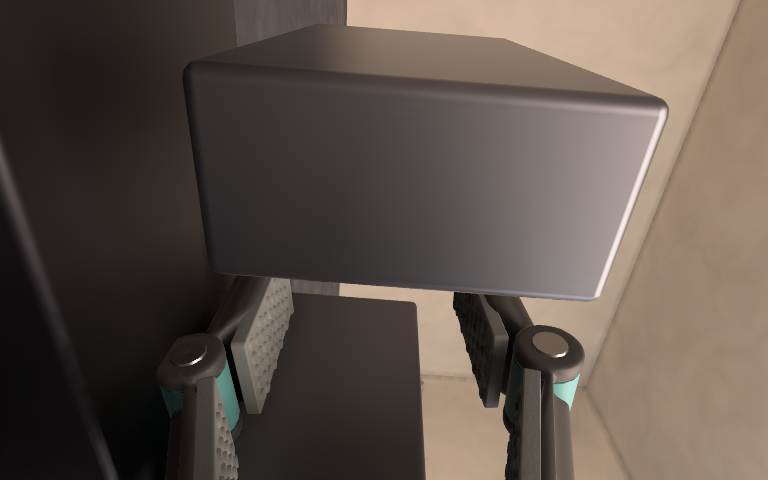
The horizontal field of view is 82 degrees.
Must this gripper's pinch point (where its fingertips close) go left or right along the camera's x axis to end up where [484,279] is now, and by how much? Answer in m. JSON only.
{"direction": "right", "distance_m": 0.017}

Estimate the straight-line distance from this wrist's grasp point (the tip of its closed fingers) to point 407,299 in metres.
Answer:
3.868

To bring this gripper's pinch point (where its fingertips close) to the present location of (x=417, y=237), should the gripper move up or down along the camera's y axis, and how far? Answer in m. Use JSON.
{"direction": "up", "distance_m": 0.019}

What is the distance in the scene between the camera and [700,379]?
9.413ft

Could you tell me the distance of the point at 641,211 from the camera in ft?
11.433

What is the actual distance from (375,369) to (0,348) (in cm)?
8.8

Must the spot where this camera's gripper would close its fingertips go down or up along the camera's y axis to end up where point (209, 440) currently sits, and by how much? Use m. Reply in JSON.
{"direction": "down", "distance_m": 0.018}

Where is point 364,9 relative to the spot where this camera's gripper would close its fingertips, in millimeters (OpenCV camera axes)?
(-123, -1512, 2740)

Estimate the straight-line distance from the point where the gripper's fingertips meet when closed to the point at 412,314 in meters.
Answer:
0.026

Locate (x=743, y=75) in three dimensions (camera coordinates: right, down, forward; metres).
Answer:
(2.196, -1.005, 2.710)

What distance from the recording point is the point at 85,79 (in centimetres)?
6.5

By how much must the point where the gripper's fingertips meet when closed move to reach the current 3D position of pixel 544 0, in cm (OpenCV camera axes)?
(102.3, -153.9, 268.2)

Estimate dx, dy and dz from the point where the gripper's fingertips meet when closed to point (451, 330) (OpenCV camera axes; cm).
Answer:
(63.0, 82.1, 398.0)

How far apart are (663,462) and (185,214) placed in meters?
4.007

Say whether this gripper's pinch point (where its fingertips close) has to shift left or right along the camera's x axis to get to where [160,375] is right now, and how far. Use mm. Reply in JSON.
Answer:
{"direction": "left", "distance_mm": 43}

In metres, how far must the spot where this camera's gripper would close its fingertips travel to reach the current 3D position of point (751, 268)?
3.204

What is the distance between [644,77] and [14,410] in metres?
3.647

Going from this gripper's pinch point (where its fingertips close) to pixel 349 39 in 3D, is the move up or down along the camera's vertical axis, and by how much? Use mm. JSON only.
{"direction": "up", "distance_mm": 57}

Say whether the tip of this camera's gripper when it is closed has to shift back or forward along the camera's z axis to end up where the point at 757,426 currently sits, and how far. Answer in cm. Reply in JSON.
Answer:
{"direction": "forward", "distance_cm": 228.8}

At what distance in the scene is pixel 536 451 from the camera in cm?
7.7
